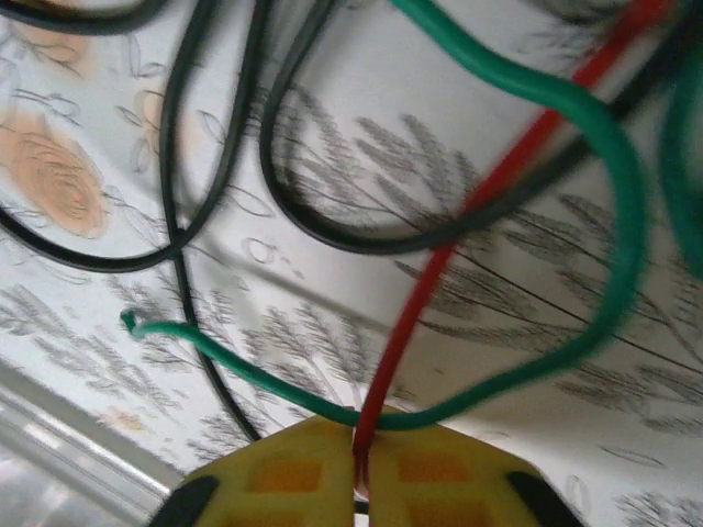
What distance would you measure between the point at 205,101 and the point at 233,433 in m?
0.104

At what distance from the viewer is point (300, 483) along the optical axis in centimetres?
7.2

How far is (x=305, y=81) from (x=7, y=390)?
213mm

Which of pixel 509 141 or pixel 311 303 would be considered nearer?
pixel 509 141

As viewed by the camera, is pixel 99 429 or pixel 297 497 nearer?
pixel 297 497

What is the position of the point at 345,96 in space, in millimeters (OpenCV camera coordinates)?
(-1, -26, 66)

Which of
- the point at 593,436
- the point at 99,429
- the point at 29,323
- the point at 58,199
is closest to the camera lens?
the point at 593,436

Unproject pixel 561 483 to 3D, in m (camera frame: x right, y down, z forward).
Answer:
(0.046, 0.049, 0.094)

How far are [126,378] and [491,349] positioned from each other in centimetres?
12.1

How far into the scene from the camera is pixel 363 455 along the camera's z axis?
76 mm

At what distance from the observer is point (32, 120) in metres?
0.093

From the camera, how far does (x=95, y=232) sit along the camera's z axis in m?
0.107

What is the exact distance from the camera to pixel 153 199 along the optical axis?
93 mm

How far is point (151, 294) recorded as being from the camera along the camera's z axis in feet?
0.367

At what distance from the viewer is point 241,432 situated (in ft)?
0.440

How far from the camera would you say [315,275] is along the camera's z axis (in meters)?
0.088

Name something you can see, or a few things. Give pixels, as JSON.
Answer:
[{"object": "red strand", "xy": [421, 288]}]
